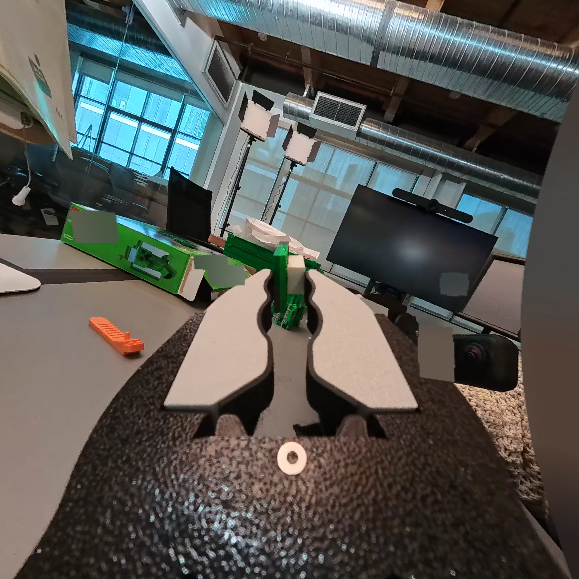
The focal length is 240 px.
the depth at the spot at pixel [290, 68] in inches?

141 inches

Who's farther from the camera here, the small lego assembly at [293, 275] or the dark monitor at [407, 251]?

the dark monitor

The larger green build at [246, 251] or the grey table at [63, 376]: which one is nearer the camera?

the grey table

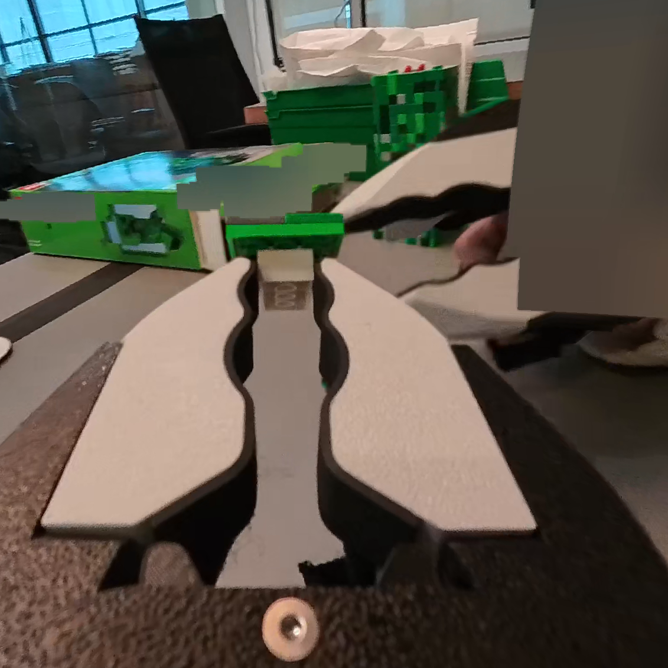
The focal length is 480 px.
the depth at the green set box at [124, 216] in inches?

17 inches

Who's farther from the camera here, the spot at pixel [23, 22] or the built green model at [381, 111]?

the spot at pixel [23, 22]

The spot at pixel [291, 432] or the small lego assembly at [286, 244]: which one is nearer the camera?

the small lego assembly at [286, 244]

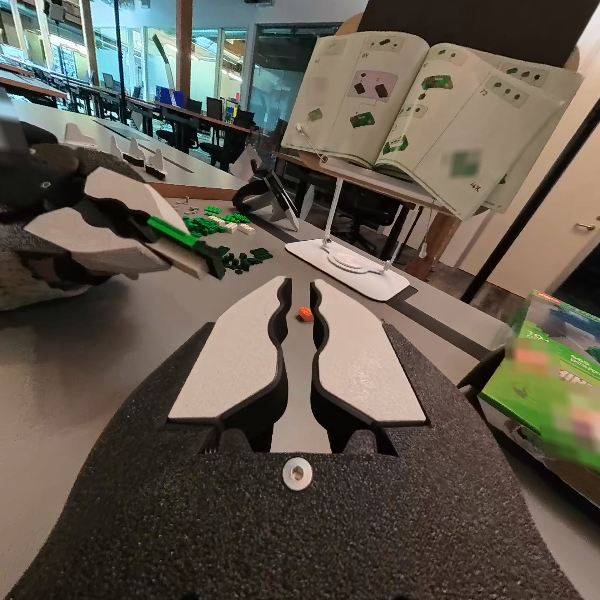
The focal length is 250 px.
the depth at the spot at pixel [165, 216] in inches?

7 inches

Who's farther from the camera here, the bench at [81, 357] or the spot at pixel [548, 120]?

the spot at pixel [548, 120]

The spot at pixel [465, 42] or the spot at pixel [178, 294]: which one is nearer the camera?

the spot at pixel [178, 294]

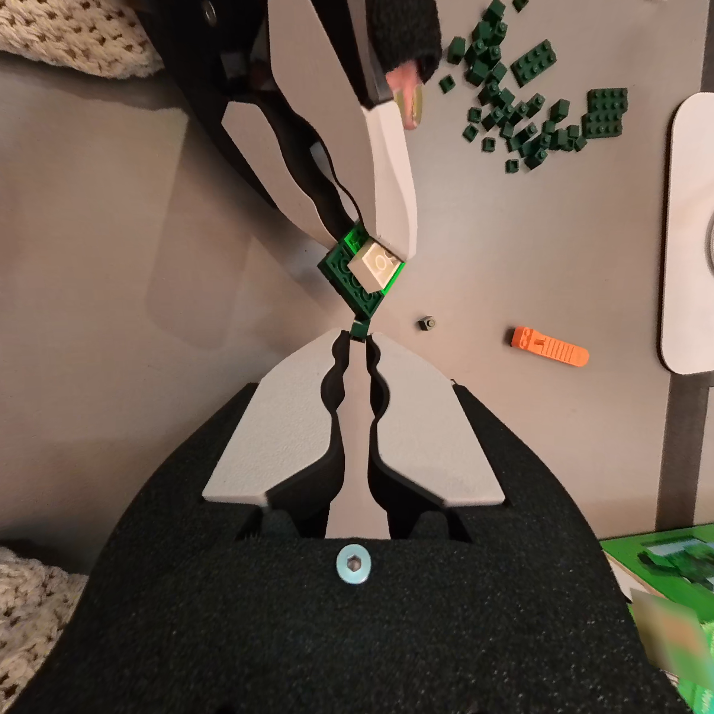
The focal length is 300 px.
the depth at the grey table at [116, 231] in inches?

7 inches

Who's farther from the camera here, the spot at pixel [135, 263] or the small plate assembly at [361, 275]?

the spot at pixel [135, 263]

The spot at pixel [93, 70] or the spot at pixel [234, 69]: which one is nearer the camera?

the spot at pixel [234, 69]

